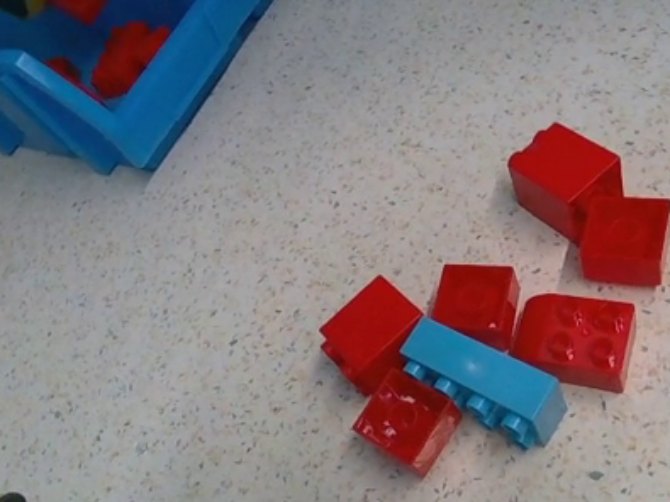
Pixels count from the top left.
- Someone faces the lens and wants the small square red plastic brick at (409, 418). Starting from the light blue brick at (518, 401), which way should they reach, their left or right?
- right
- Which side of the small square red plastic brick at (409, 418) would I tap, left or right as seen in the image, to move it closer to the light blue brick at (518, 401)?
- left
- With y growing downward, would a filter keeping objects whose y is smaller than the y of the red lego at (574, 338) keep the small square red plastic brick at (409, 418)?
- no
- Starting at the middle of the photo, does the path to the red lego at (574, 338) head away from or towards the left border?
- away from
